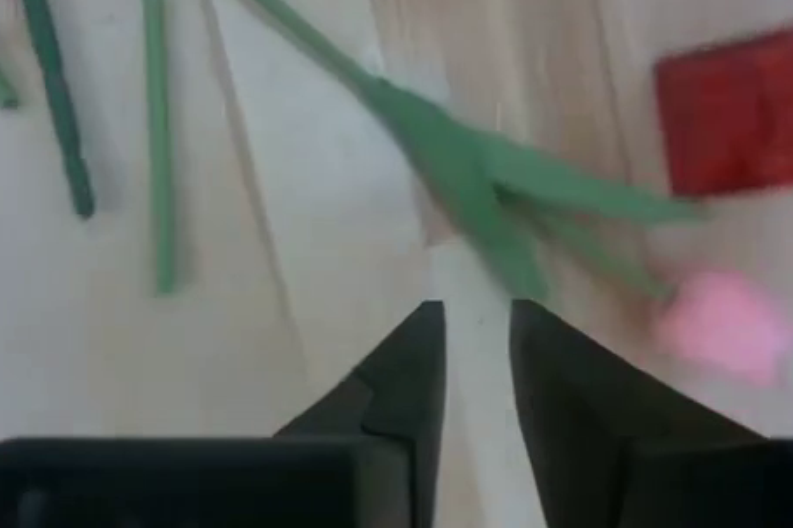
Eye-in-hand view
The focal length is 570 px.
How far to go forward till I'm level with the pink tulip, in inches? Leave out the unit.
2.6
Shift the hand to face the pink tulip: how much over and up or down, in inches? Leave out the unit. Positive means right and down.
(+3.5, +1.6)
